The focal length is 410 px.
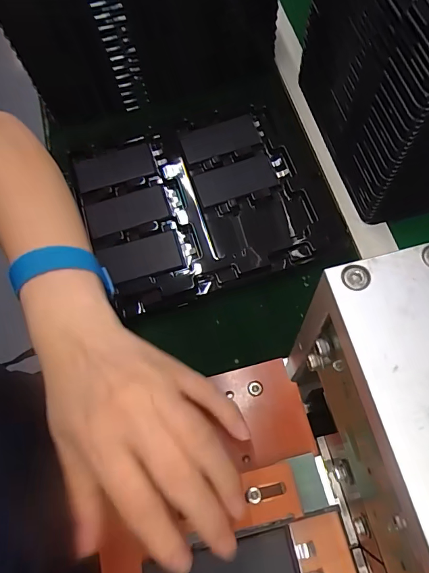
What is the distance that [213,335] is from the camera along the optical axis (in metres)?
0.40

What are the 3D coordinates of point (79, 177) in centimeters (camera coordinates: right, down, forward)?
(-14.6, -11.7, 45.3)

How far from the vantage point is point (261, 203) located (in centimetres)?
42.5

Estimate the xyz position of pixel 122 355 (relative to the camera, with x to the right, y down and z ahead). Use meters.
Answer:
(-0.052, 0.039, 0.230)

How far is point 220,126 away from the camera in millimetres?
469

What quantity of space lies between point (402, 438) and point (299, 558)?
0.472 feet

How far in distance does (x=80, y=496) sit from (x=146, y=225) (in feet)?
0.88

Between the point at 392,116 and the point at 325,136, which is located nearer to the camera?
the point at 392,116

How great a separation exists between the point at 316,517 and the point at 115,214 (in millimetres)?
334

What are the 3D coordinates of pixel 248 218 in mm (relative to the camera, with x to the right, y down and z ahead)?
(36, -70, 428)

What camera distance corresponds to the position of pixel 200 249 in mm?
409

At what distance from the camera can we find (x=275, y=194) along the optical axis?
42.5 cm

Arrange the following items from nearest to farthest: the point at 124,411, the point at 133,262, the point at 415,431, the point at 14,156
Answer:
the point at 415,431
the point at 124,411
the point at 14,156
the point at 133,262

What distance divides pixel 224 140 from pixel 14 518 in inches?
15.62

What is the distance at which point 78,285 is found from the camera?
0.865ft

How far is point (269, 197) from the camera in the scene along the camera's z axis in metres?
0.42

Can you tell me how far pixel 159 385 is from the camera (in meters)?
0.21

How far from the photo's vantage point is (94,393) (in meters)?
0.21

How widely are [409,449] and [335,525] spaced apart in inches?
5.28

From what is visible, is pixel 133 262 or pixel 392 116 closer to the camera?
pixel 392 116

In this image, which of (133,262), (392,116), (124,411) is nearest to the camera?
(124,411)

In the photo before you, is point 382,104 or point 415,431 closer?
point 415,431

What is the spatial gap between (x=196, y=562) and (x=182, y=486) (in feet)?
0.23
